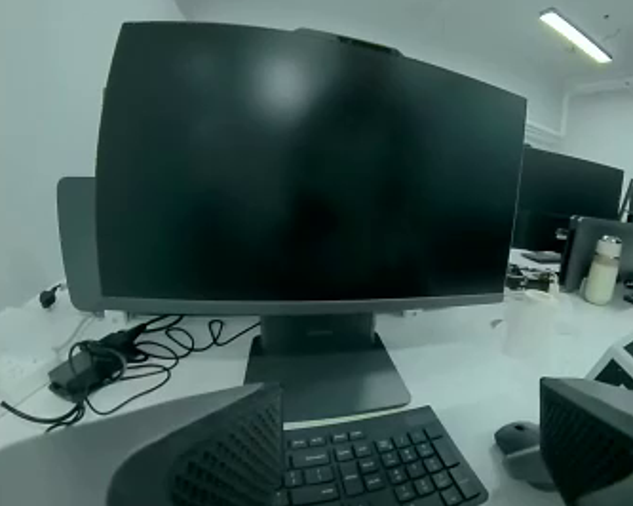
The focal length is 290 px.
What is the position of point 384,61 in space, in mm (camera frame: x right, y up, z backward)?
(66, 227, -296)

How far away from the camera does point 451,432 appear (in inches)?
11.06

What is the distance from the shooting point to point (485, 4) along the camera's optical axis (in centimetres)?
233.7

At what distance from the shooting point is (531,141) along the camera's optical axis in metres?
3.404

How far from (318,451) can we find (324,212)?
0.252m

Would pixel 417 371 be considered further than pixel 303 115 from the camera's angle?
Yes

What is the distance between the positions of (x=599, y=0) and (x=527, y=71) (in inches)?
59.88

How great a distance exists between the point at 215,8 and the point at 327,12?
1262mm

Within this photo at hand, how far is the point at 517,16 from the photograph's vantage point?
2285 mm

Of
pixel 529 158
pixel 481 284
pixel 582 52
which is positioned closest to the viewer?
pixel 481 284

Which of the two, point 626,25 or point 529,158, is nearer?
point 529,158

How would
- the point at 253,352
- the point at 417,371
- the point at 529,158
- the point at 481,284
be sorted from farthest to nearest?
the point at 529,158 > the point at 253,352 > the point at 417,371 > the point at 481,284

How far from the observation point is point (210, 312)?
0.348 metres

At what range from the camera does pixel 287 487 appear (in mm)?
229

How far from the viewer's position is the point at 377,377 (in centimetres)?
38.5

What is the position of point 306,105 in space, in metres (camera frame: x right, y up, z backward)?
(-0.018, 0.160, -0.305)

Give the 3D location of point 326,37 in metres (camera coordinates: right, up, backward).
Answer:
(-0.006, 0.243, -0.289)

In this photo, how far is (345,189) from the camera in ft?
1.072

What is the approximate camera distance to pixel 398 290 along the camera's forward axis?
35.6 cm

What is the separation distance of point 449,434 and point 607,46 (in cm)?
498.3

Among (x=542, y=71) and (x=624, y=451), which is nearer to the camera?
(x=624, y=451)

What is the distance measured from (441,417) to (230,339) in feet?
1.135

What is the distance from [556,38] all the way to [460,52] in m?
1.400
